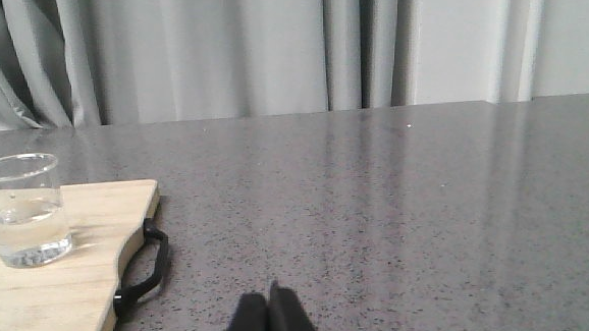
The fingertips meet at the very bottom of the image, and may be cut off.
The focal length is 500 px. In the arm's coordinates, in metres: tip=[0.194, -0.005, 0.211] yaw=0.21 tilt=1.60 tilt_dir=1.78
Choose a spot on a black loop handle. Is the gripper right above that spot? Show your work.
Black loop handle: pixel (126, 296)
Where the gripper would land: below the image
Gap right in the image ~ -0.090 m
Gap up in the image ~ 0.156 m
Image right, in the arm's axes = (cos(yaw), sin(yaw)) = (cos(0.21), sin(0.21)) = (0.978, 0.208)
Image up, in the arm's axes = (-sin(yaw), cos(yaw)) = (-0.208, 0.978)
Move = gap right * image right + gap up * image up = -0.090 * (0.978, 0.208) + 0.156 * (-0.208, 0.978) = (-0.120, 0.134) m
Goal = tip + move = (0.194, -0.005) + (-0.120, 0.134) = (0.074, 0.129) m
Length of the move = sqrt((-0.120)**2 + 0.134**2) = 0.180 m
Lined up (within 0.02 m)? 0.180 >= 0.02, so no
